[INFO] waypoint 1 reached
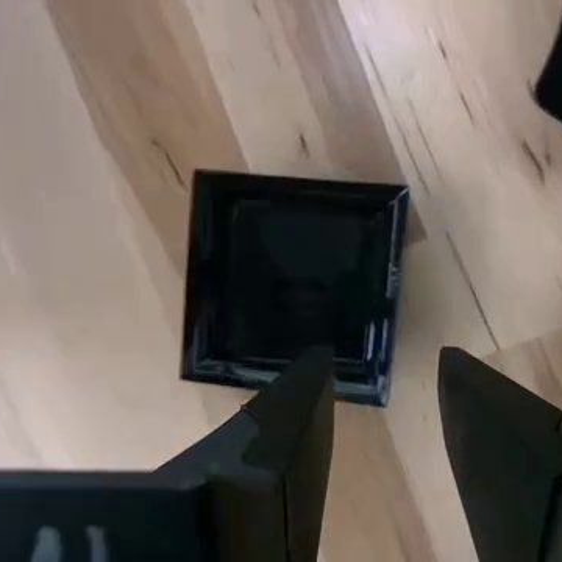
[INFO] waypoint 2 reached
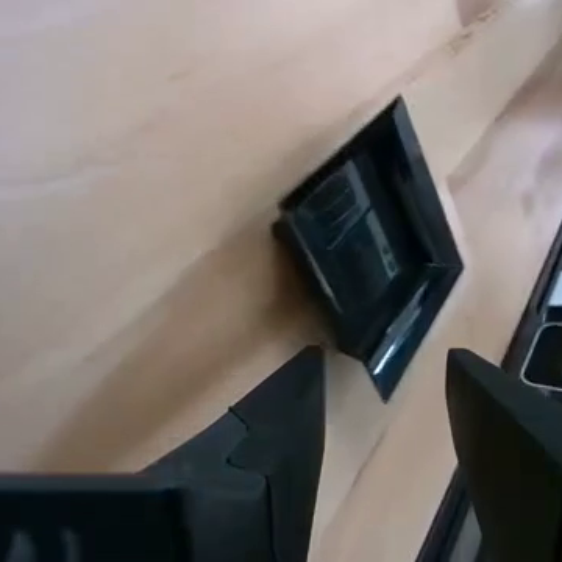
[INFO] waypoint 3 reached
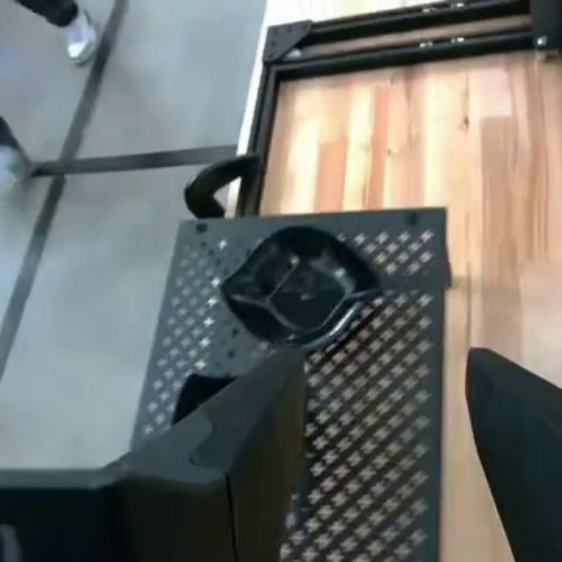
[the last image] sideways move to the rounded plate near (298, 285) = 4 centimeters left
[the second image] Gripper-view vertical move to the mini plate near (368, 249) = up
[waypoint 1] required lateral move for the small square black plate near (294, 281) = left
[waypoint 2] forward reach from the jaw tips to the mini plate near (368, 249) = 5 centimeters
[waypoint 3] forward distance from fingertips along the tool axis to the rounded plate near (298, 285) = 22 centimeters
